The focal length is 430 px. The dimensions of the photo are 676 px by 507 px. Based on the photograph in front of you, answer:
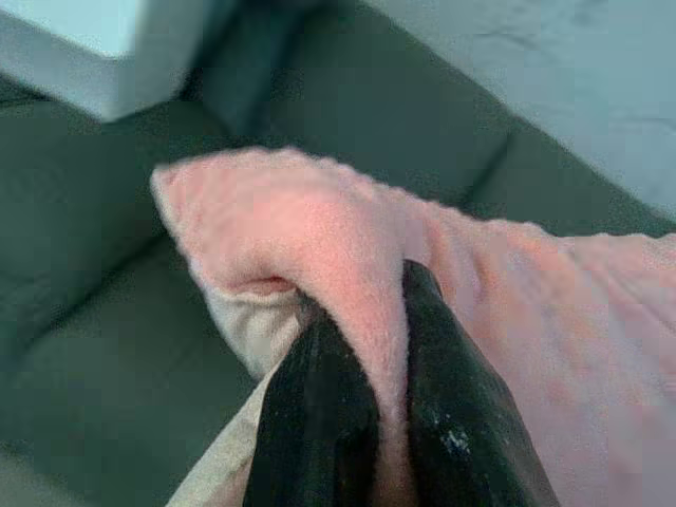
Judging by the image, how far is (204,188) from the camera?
15.4 centimetres

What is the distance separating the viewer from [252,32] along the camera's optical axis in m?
0.889

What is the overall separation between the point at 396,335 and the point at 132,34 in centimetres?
59.3

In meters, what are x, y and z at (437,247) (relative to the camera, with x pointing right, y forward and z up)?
(0.025, 0.113, 0.001)

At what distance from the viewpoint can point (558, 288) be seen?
12.9 cm

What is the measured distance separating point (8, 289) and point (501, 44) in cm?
107.2

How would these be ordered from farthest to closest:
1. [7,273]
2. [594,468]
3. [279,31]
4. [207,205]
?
[279,31] > [7,273] > [207,205] > [594,468]

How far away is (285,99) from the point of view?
885mm

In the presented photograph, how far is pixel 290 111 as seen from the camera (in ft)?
2.896

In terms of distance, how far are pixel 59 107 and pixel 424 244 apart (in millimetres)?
677

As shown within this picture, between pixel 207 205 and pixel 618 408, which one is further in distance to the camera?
pixel 207 205

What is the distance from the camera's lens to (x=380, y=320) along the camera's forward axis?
6.3cm

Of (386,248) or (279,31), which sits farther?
(279,31)

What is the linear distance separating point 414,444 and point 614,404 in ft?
0.218

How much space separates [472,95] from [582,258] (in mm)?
881

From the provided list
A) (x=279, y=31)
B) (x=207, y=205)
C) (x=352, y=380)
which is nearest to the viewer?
(x=352, y=380)

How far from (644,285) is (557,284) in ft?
0.125

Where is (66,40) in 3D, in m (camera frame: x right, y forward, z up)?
(-0.333, 0.517, 0.255)

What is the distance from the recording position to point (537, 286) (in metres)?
0.125

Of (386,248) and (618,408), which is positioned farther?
(618,408)

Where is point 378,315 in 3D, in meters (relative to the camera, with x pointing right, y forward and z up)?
(0.005, 0.063, -0.009)

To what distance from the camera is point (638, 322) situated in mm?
127

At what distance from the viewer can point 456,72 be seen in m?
0.944
